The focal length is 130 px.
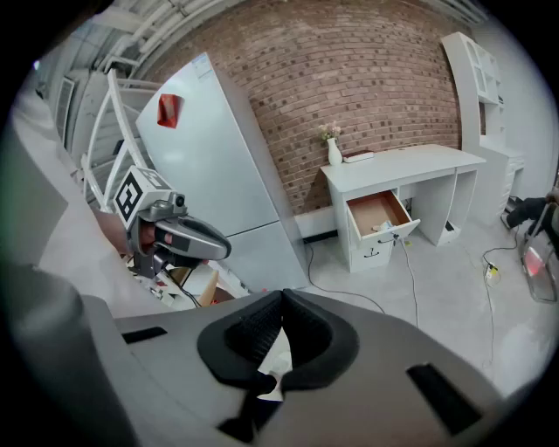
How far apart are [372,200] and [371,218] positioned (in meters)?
0.14

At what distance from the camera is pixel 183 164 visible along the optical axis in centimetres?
54.5

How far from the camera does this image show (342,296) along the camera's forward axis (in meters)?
0.92

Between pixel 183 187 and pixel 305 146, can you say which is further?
pixel 305 146

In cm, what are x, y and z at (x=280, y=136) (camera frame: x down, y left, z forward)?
(-73.8, -0.2, 100.7)

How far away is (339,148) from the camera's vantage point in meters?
1.01

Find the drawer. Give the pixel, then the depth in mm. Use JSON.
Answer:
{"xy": [377, 213], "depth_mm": 721}

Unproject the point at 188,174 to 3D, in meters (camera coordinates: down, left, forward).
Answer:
(-0.251, 0.471, 0.573)

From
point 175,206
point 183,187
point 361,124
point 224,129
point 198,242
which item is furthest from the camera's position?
point 361,124

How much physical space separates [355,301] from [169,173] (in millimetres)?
1486

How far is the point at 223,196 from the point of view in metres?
0.64

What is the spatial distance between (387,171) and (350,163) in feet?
1.16

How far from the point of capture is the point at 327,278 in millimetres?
1105

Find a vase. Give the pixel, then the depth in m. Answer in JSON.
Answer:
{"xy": [334, 154], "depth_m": 0.952}

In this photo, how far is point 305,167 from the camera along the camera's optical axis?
1.14 meters

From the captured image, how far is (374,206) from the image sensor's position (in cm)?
74.9

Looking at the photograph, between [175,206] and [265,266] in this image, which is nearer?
[175,206]

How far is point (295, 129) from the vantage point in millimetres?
966

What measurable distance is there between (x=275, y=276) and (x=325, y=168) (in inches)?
38.56
